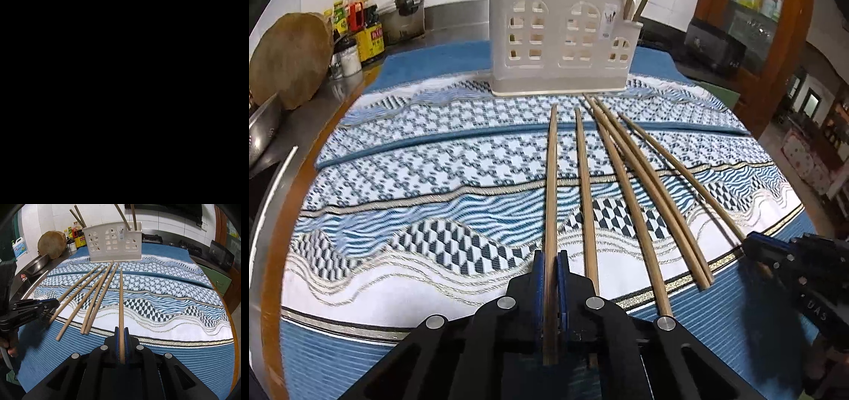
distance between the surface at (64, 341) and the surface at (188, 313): 9 inches
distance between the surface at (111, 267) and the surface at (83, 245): 27 inches
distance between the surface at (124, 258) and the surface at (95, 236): 5 inches
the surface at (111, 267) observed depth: 10 inches
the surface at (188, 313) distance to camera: 6 inches
